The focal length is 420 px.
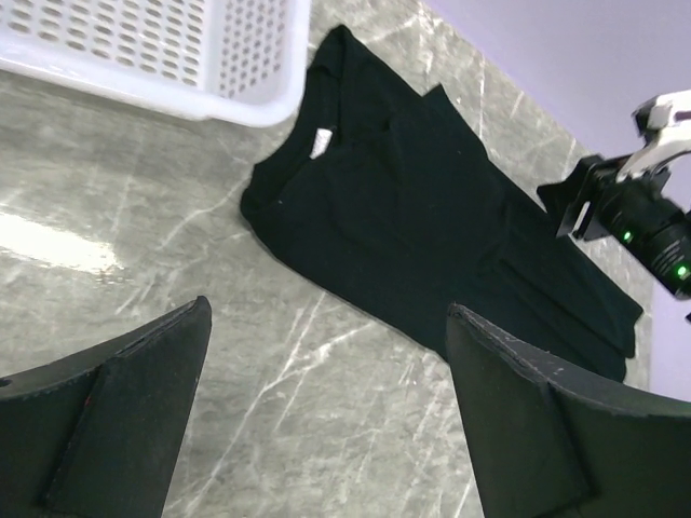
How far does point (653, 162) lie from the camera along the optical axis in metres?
0.395

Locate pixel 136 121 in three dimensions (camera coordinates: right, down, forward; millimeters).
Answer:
(-159, -108, 322)

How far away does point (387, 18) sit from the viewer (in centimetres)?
48.1

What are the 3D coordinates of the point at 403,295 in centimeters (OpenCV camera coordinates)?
(6.2, 3.5, 44.6)

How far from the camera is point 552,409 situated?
73mm

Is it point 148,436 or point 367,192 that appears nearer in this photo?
point 148,436

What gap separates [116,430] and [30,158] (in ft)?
0.899

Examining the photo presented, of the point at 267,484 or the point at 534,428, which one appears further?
the point at 267,484

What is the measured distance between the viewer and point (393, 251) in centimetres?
44.2

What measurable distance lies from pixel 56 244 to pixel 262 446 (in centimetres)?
22.2

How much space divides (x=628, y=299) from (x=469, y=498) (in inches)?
18.77

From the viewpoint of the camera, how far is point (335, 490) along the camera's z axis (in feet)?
1.278

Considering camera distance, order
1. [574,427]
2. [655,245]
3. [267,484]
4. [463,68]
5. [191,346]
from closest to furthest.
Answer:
[574,427] < [191,346] < [267,484] < [655,245] < [463,68]

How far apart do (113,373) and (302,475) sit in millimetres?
331

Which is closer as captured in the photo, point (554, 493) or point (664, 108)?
point (554, 493)

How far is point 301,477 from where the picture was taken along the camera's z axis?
0.372 metres

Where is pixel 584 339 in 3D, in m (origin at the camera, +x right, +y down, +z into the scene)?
(0.375, 0.121, 0.652)

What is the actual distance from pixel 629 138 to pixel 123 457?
820 mm

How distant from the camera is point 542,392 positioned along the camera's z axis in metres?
0.077

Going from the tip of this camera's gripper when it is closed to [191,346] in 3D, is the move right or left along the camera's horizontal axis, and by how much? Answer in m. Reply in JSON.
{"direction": "left", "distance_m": 0.041}

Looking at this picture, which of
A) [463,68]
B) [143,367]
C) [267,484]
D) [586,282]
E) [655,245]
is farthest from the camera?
[586,282]

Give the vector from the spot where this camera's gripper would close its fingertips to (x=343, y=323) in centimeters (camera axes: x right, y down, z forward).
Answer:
(0.6, 4.2, 26.1)

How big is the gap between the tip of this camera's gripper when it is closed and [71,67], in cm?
18.4

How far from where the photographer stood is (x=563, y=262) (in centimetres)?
63.4

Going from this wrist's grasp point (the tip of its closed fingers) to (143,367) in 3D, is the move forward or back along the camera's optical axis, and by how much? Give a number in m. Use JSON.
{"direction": "back", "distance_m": 0.049}

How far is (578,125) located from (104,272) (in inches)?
27.90

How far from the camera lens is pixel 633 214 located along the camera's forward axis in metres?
0.402
